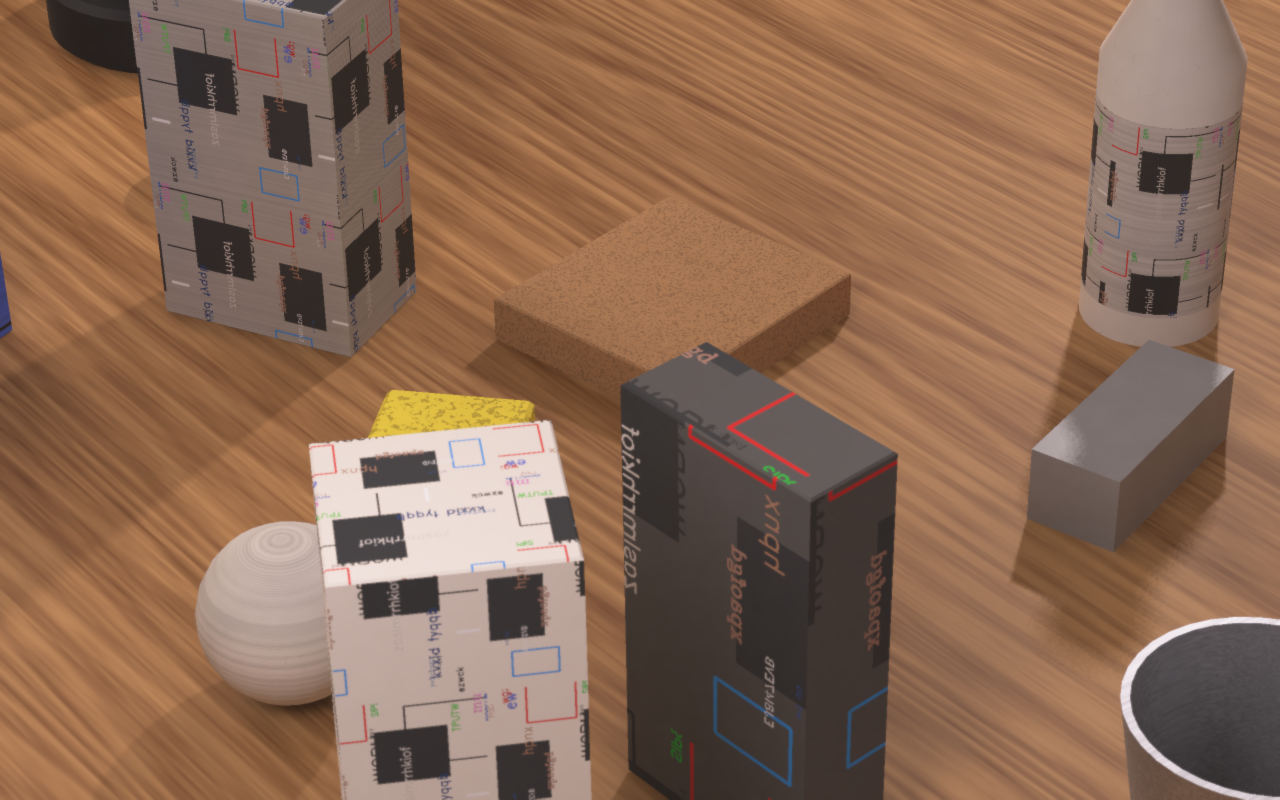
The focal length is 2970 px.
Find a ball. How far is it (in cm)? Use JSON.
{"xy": [267, 615], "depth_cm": 104.5}
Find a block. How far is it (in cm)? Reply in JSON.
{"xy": [1129, 445], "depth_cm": 115.9}
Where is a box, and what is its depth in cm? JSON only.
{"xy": [753, 587], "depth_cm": 94.9}
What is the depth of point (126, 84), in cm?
149.2
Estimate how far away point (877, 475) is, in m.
0.926
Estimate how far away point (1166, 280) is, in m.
1.259
